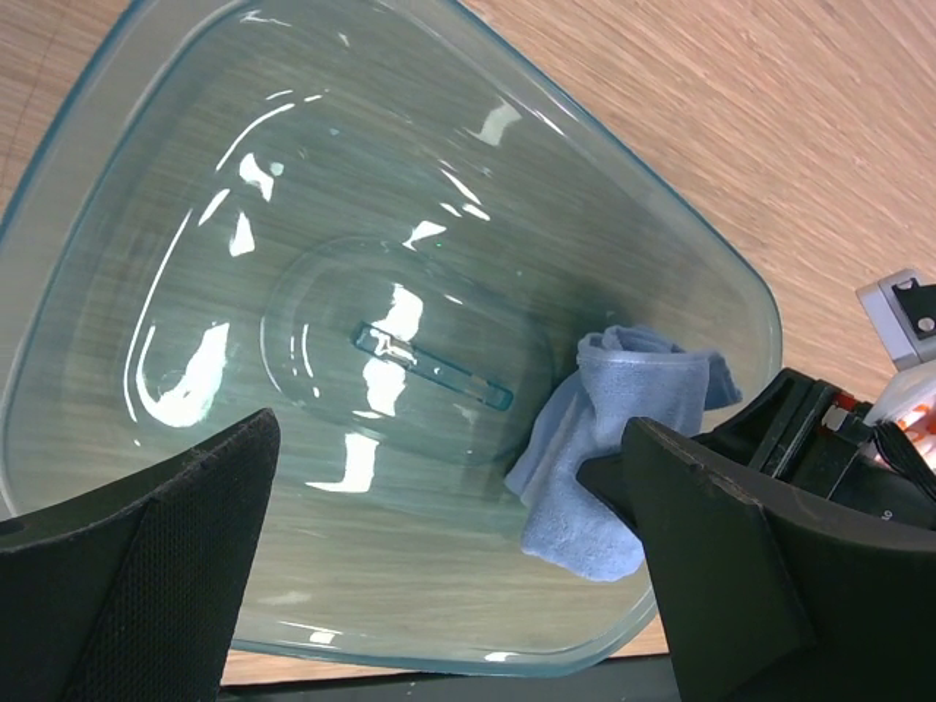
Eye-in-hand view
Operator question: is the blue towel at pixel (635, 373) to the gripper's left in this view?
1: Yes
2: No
2

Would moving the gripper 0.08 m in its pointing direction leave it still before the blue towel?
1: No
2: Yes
2

